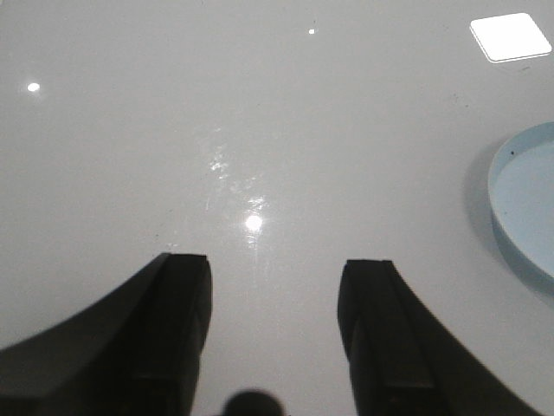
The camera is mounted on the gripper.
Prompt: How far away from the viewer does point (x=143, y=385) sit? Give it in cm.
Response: The camera is 7.5 centimetres from point (x=143, y=385).

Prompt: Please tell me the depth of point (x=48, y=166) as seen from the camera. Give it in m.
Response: Looks like 0.470 metres.

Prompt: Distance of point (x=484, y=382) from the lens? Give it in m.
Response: Point (x=484, y=382) sits about 0.070 metres away.

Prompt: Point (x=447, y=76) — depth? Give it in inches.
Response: 19.2 inches or so.

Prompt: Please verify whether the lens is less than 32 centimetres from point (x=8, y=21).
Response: no

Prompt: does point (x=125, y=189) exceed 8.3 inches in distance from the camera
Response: yes

